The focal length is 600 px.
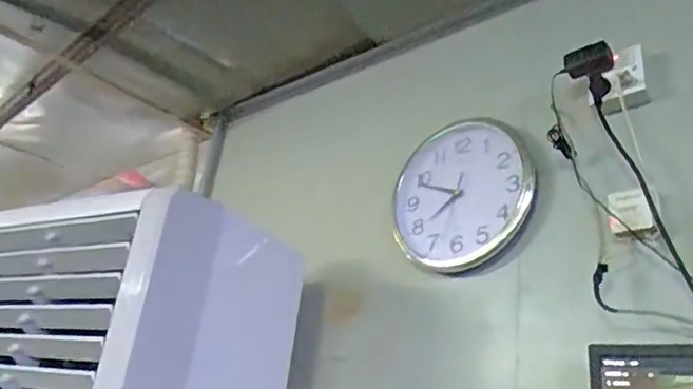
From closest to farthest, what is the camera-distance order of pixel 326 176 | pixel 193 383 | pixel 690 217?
pixel 690 217, pixel 193 383, pixel 326 176

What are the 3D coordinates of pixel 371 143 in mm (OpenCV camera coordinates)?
(69, -137, 1634)

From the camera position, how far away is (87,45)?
1.321 meters

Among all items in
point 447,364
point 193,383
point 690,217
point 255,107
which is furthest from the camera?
point 255,107

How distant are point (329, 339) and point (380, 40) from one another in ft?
2.122

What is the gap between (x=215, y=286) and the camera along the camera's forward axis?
1.288 metres

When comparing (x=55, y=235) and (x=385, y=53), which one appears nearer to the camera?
(x=55, y=235)

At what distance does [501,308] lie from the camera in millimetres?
981

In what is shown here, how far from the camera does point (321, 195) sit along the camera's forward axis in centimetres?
176.8

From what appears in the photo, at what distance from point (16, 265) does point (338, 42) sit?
30.03 inches

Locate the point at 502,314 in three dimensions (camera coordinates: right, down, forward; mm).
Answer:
(256, 197, 978)

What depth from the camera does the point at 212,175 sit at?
1.765 metres

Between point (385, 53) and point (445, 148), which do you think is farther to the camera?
point (385, 53)

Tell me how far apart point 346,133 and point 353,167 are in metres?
0.140

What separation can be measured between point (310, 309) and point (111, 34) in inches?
27.61

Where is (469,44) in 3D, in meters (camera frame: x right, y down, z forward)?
(0.254, -0.308, 1.237)

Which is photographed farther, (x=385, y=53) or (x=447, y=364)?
(x=385, y=53)

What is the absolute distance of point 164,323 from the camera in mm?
1045

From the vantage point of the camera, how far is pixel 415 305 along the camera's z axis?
112.6cm

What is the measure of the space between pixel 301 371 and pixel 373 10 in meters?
0.751

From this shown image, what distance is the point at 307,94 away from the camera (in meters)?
1.495

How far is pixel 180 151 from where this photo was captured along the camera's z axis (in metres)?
1.853

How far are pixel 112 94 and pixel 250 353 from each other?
2.600ft
